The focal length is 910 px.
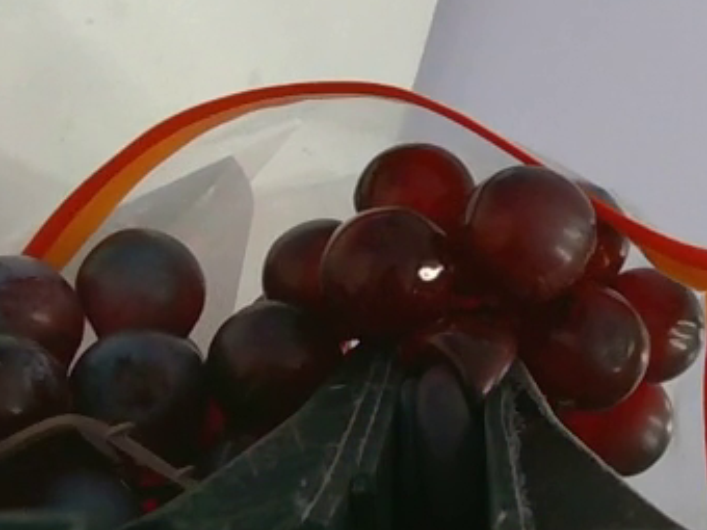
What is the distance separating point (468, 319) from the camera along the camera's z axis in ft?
0.430

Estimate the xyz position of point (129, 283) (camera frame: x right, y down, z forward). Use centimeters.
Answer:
(-4.0, 0.3, 17.0)

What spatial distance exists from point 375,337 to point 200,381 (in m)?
0.031

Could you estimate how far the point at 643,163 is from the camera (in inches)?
32.47

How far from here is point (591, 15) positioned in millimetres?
865

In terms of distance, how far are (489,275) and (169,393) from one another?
0.054 m

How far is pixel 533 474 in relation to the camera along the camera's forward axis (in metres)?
0.088

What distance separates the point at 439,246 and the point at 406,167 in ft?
0.072

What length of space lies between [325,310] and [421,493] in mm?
36

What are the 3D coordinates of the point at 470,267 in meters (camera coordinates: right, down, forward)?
(0.018, 0.000, 0.134)

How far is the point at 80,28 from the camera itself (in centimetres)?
35.6

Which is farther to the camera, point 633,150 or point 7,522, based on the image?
point 633,150

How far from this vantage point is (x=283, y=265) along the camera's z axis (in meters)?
0.152

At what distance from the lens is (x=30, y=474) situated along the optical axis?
14.1 centimetres

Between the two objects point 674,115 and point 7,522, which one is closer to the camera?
point 7,522

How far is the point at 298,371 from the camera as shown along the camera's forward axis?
0.138 metres

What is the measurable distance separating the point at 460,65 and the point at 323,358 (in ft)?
2.521

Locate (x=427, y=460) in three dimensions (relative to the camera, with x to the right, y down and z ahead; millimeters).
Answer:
(10, 25, 113)

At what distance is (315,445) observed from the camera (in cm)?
9.9
